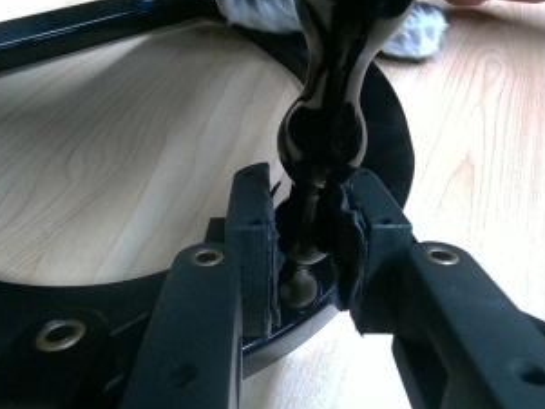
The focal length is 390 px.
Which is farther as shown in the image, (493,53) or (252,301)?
(493,53)

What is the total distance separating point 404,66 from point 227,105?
0.373 feet

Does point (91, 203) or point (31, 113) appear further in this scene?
point (31, 113)

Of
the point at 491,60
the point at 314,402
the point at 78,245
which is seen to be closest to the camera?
the point at 314,402

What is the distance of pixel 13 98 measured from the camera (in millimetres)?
198

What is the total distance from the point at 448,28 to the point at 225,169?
204 mm

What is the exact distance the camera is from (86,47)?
9.05 inches

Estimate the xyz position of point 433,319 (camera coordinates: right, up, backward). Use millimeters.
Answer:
(26, -18, -63)

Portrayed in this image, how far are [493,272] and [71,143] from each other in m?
0.189

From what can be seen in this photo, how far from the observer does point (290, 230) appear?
9.7 cm

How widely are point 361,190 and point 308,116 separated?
0.072ft

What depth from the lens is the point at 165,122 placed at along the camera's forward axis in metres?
0.194

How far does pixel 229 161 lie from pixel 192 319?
125 millimetres

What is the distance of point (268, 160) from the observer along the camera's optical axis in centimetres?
18.2

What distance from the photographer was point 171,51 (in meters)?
0.234

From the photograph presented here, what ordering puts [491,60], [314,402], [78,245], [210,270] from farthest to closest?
[491,60] > [78,245] > [314,402] > [210,270]

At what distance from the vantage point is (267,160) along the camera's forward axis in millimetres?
182

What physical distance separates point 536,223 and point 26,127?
236 millimetres

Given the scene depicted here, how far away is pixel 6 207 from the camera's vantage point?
15.6cm

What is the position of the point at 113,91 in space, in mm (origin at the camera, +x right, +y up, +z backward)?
(-84, 59, -207)

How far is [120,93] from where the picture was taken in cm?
20.7

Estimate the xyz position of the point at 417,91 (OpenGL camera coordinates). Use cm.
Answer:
(8.3, 6.4, -22.3)

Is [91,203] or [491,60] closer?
[91,203]
